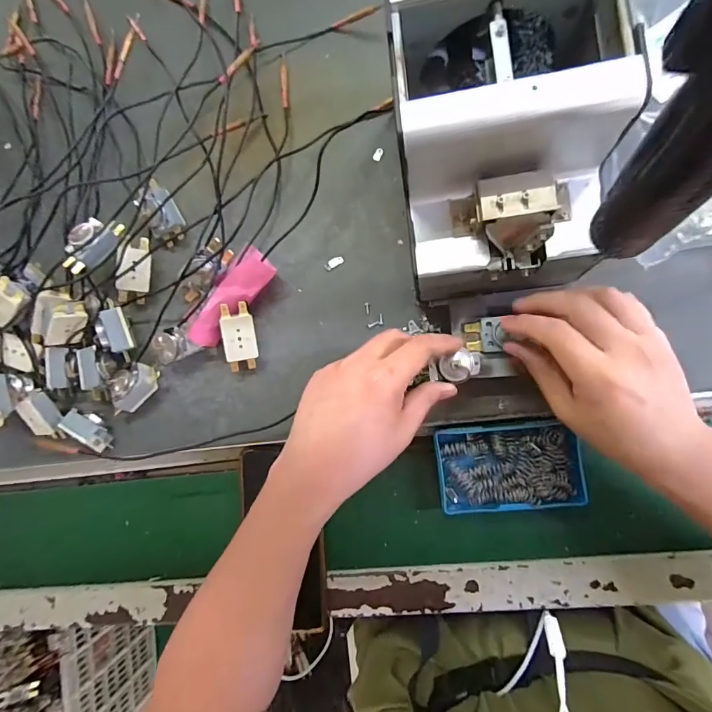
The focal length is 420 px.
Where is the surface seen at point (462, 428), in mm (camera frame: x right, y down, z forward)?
(90, 61, 355)

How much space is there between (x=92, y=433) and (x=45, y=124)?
1.059 feet

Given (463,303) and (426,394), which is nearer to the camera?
(426,394)

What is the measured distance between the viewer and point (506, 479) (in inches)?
13.83

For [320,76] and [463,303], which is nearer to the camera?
[463,303]

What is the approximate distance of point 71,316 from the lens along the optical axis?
0.36 meters

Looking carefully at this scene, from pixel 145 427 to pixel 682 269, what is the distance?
1.584 feet

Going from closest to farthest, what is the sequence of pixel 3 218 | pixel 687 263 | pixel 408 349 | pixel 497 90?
pixel 497 90
pixel 408 349
pixel 687 263
pixel 3 218

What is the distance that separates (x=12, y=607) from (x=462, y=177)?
580 millimetres

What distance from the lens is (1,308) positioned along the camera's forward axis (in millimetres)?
365

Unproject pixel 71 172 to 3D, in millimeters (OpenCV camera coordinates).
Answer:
(-278, -180, 411)

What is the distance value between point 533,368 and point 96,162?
44.4 centimetres

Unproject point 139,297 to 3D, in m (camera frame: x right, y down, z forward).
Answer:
(-0.204, -0.055, 0.397)

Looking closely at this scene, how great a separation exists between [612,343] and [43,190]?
49.8 cm

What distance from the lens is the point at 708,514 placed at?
260mm

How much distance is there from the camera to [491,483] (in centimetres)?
35.5

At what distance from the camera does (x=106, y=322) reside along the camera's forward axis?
36.8 centimetres

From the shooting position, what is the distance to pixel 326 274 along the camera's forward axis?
383 mm

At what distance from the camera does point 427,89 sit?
0.31 meters

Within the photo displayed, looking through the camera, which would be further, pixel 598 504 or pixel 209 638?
pixel 598 504

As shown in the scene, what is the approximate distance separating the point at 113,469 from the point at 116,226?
0.800 ft

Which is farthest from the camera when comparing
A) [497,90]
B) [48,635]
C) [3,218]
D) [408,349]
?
[48,635]

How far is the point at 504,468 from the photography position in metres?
0.35
